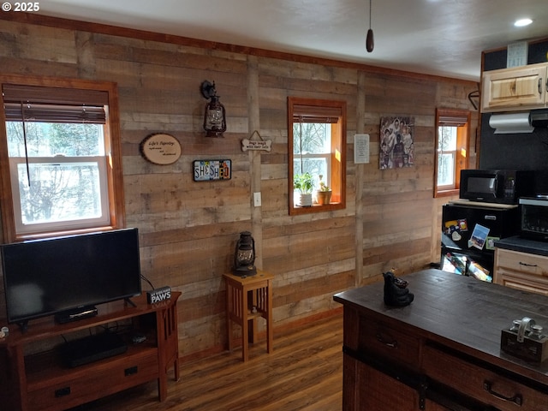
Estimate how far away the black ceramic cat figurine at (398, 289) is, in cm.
188.6
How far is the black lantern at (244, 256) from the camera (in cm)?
333.0
